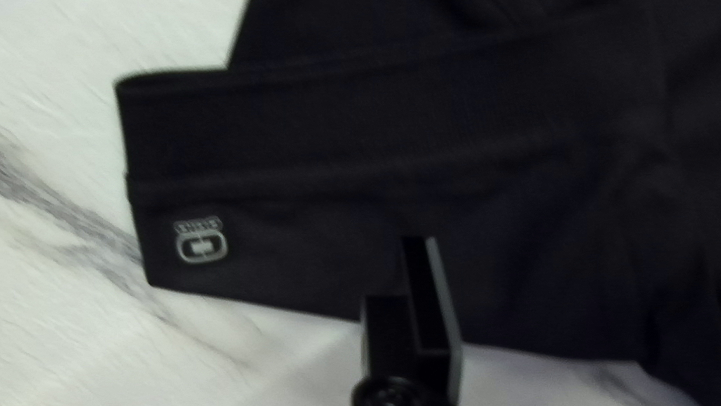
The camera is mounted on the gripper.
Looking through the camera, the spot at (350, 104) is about twenty-two centimetres away.
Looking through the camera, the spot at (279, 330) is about twenty-seven centimetres away.
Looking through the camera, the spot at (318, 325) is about twenty-six centimetres away.
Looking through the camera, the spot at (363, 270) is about twenty-four centimetres away.
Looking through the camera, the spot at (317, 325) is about twenty-six centimetres away.
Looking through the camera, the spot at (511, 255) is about twenty-three centimetres away.
